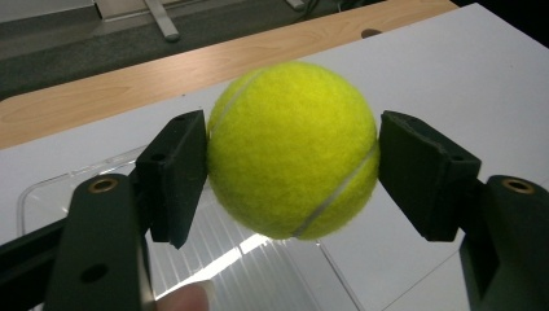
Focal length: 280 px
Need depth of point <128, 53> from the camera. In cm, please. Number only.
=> 133.9
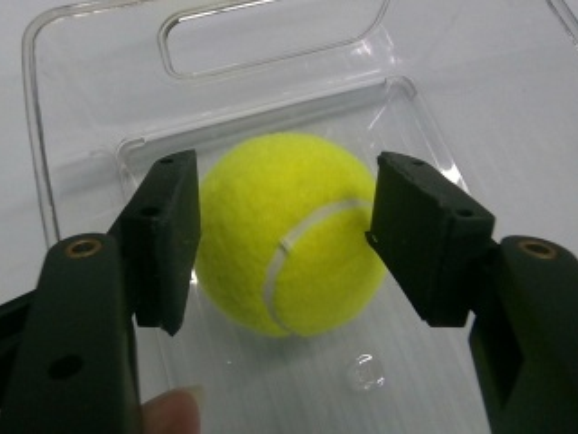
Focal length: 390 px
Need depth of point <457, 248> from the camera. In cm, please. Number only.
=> 8.2
